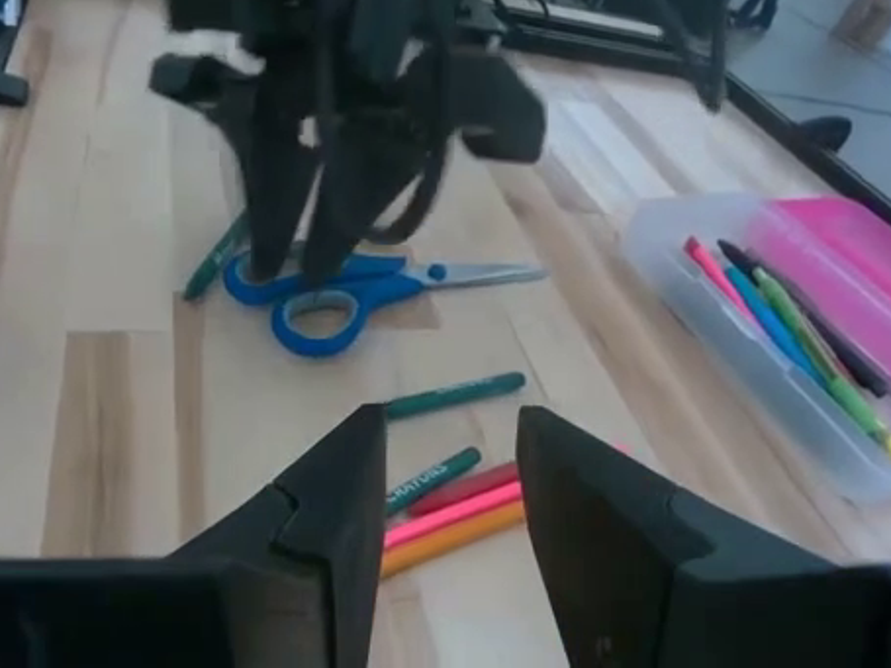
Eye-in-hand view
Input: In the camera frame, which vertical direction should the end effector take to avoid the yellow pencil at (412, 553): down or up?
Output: up
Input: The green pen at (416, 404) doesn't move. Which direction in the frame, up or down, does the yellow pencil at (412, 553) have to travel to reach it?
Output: up
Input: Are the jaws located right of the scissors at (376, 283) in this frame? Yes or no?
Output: Yes
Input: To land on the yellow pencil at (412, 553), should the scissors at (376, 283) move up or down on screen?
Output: down
